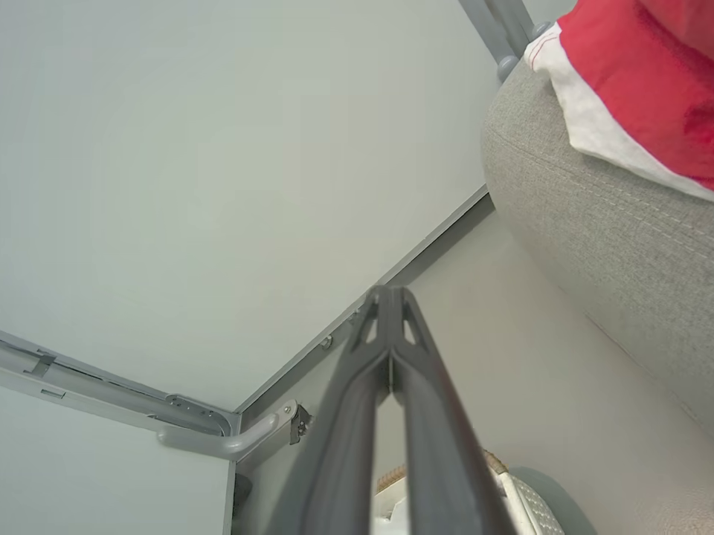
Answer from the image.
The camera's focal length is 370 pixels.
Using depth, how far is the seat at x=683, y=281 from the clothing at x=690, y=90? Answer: 9.1 cm
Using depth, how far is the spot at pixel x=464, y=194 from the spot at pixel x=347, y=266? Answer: 26.8 cm
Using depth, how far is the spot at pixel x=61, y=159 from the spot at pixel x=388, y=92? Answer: 49.4 cm
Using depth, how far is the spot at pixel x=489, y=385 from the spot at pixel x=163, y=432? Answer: 62.4 cm
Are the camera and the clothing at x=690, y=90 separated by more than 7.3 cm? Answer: Yes
